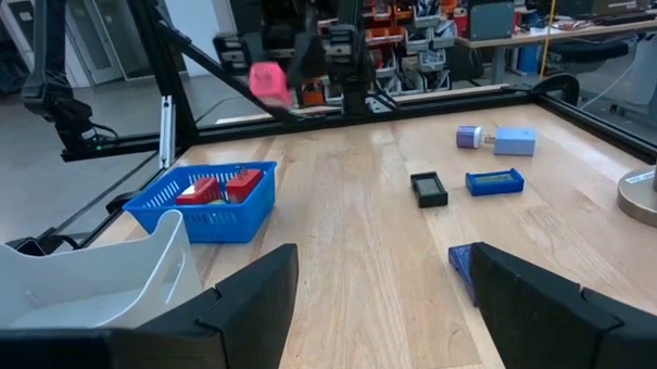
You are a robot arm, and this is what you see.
> Splitting the photo into two halves along a vertical line through the gripper, is the pink plug block at (x=266, y=76) missing from the right or left part?
a. right
b. left
a
> Reading the picture as a north-up map, is the pink plug block at (x=266, y=76) further north than the red block at (x=244, y=180)?
a. yes
b. no
a
